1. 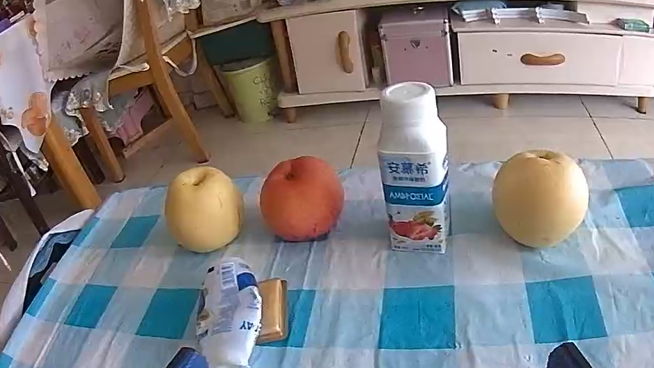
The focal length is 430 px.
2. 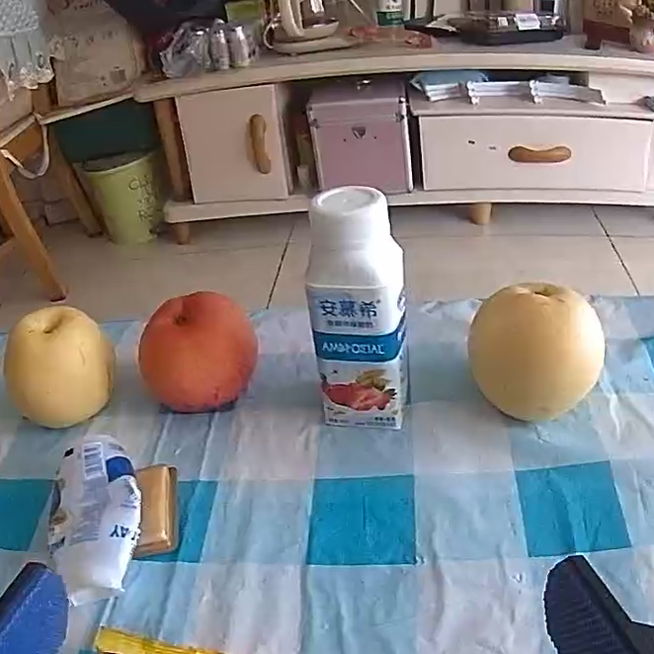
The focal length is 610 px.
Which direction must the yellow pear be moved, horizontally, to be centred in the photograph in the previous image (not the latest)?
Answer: right
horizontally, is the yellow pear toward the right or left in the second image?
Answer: left
